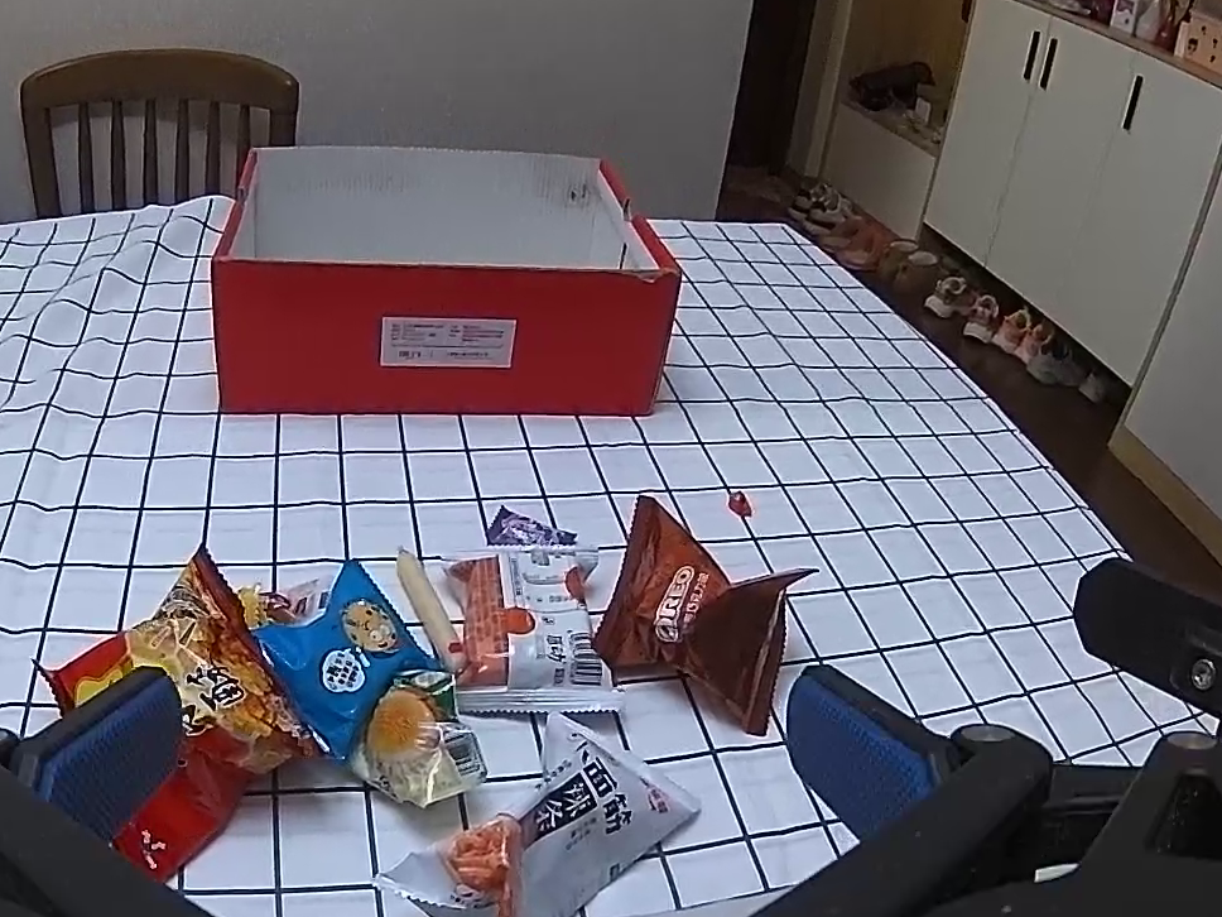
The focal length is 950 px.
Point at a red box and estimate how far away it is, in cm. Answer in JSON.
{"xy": [380, 282], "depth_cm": 52.4}
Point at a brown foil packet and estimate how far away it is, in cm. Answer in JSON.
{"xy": [674, 613], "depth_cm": 39.9}
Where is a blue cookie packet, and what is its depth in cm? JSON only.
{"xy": [338, 665], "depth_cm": 37.1}
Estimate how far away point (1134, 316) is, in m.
1.895
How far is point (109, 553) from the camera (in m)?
0.461
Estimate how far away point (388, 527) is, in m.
0.500
